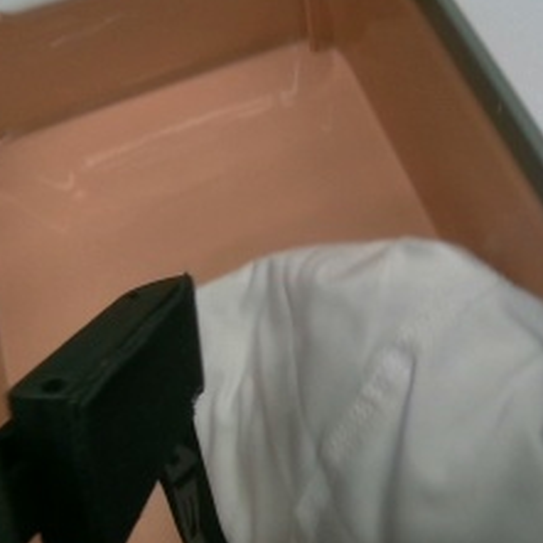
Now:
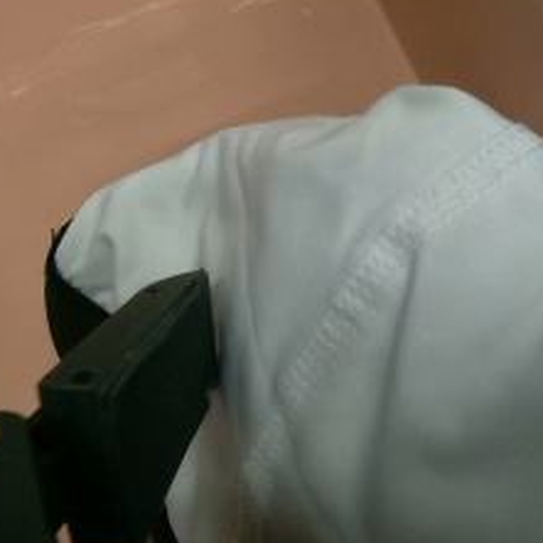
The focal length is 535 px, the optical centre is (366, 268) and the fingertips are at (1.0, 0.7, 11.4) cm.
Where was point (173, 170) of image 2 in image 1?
[231, 284]
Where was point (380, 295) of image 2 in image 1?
[392, 388]
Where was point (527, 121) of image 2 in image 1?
[493, 255]
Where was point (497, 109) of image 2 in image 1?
[471, 249]
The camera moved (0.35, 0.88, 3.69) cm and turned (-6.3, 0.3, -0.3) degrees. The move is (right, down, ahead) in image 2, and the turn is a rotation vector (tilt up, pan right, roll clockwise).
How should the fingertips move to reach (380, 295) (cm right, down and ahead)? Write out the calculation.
Same point in image 1: (392, 388)
Lens distortion: small
Corrected for the turn = (392, 388) rotated by (6.3, -0.3, 0.3) degrees = (388, 328)
Parallax in y = 328 - 295 = 33 px
Pixels from centre = 328 - 268 = 60 px
Depth = (focal length * move down - pixels from centre * move ahead) / parallax = (535 * 0.88 - 60 * 3.69) / 33 = (470.8 - 221.4) / 33 = 249.4 / 33 = 7.6 cm
Right of the camera = (x - centre x) * depth / focal length = (380 - 366) * 7.6 / 535 = 0.2 cm
Down from the camera = (y - centre y) * depth / focal length = (295 - 268) * 7.6 / 535 = 0.4 cm
From the fingertips = (right, down, depth) - fingertips = (0.2, 0.4, 7.6) - (1.0, 0.7, 11.4) = (-0.8, -0.3, -3.8) cm
Is that point where the fingertips would close? maybe
